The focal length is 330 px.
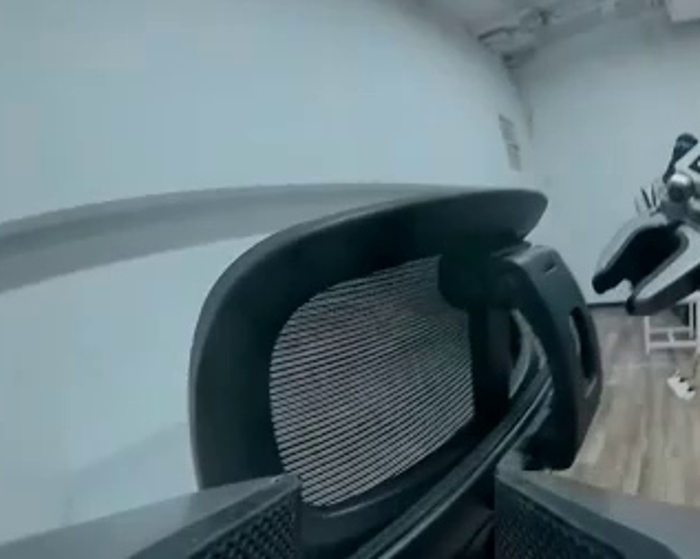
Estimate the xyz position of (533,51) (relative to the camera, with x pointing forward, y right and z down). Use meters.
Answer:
(2.986, 1.906, -2.563)

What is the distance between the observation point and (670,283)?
0.19 m

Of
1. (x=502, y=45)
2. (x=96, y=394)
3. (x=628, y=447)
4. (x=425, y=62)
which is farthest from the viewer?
(x=502, y=45)

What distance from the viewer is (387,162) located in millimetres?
1699

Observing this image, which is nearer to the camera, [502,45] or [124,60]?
[124,60]

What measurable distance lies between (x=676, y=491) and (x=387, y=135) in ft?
6.96

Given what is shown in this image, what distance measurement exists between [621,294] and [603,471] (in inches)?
100.51

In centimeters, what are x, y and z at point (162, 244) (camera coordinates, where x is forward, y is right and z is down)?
(110.2, -64.7, -12.9)

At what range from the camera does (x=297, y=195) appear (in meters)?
1.42

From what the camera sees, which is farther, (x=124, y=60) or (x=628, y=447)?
(x=628, y=447)

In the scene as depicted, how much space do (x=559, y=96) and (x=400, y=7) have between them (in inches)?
82.69

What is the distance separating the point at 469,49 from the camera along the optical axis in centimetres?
254.2

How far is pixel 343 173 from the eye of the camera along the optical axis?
1499 millimetres

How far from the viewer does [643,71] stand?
7.390 ft

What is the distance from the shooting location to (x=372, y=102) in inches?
65.58

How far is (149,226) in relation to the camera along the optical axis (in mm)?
1074

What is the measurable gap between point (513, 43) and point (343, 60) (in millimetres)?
2500

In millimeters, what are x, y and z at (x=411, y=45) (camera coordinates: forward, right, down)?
(1966, 364, -1557)

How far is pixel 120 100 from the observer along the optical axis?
924mm

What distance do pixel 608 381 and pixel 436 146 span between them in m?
1.91

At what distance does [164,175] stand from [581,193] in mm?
3618

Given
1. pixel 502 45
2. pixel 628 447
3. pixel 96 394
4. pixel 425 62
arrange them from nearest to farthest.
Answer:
pixel 96 394 → pixel 628 447 → pixel 425 62 → pixel 502 45

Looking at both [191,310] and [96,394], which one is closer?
[96,394]
